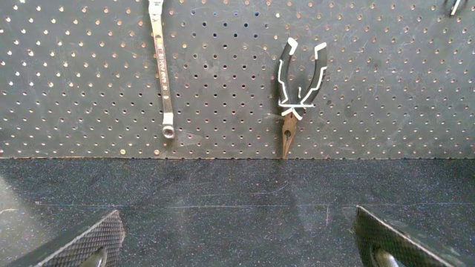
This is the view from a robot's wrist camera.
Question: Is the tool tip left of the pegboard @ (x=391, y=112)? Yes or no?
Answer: Yes

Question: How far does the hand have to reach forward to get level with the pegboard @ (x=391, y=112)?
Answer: 27.6 centimetres

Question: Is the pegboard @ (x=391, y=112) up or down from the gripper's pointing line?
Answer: Down

